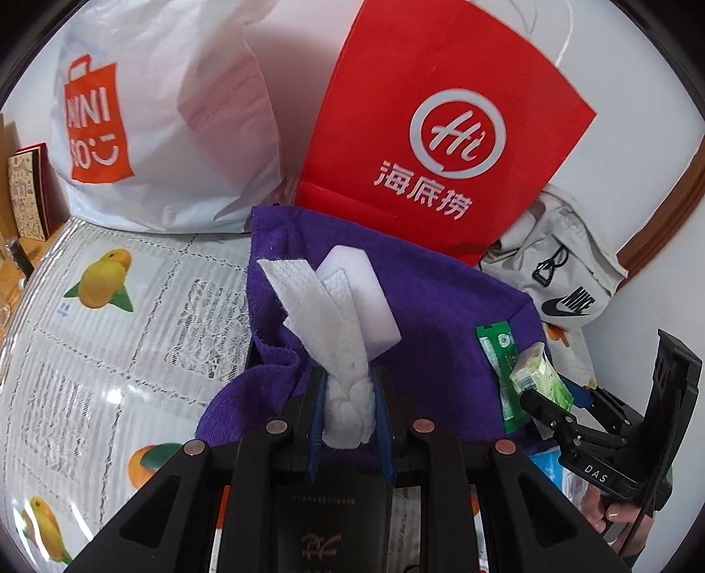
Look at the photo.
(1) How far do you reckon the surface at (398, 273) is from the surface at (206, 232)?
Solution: Somewhere around 19.2 centimetres.
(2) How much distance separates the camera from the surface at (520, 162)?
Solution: It's 18.6 centimetres away.
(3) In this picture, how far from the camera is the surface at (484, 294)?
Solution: That's 30.3 centimetres.
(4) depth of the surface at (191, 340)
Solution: It's about 17.6 centimetres away.
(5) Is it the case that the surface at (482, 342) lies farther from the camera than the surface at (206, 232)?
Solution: Yes.
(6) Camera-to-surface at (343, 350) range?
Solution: That's 12.3 centimetres.
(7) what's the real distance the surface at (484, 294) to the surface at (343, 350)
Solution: Somewhere around 25.0 centimetres.
